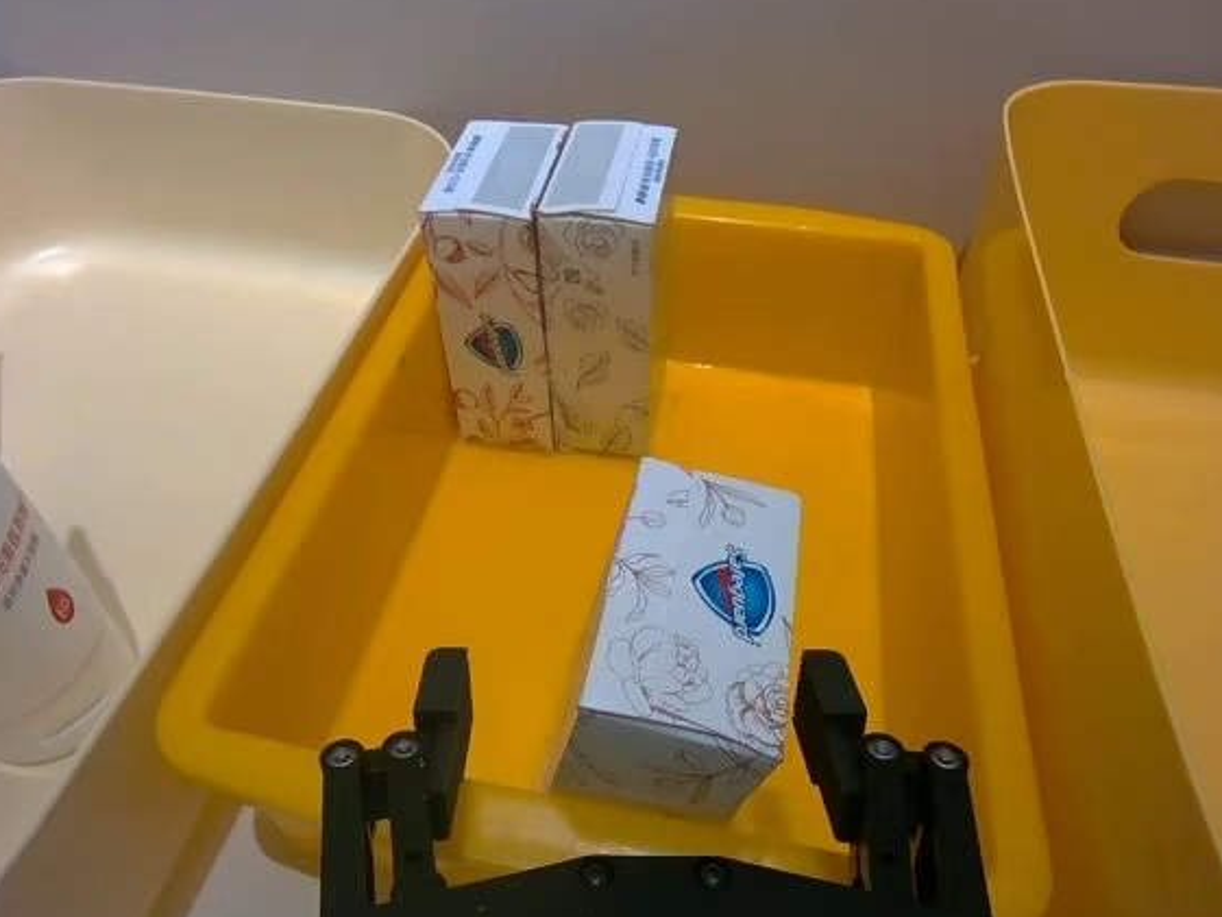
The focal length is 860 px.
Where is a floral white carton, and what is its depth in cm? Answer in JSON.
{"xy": [678, 730], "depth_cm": 14.2}
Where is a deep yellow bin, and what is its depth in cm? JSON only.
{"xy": [813, 377], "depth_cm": 34.9}
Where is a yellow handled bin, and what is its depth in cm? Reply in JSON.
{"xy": [1125, 356], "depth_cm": 34.1}
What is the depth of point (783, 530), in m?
0.17
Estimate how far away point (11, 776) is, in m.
0.24
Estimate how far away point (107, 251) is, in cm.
40.5
